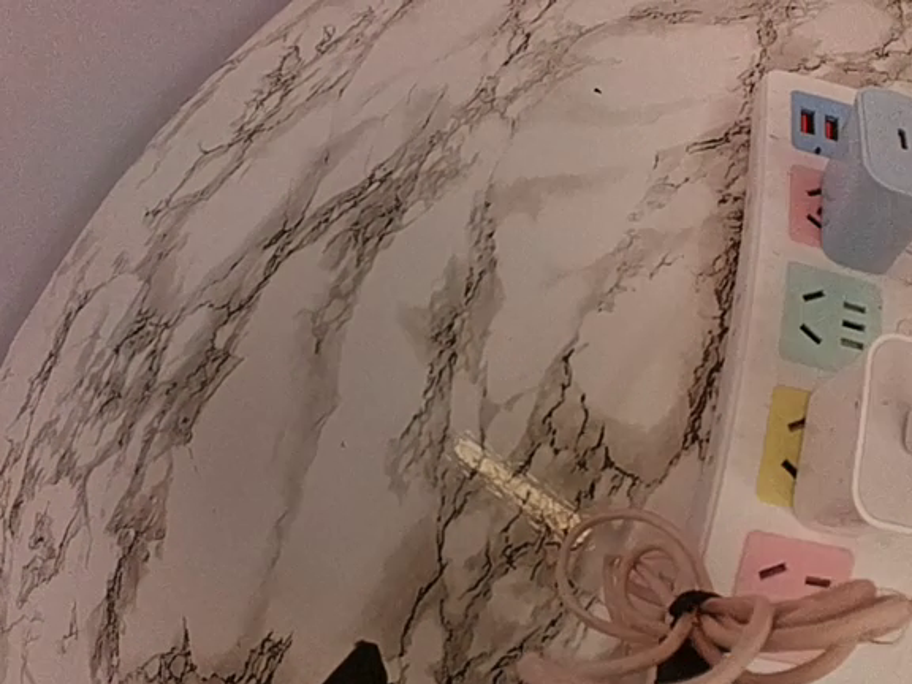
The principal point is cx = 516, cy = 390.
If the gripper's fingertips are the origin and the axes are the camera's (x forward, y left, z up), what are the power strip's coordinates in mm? (52, -88, 76)
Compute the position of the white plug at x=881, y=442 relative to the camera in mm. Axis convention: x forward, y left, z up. (93, -75, -11)
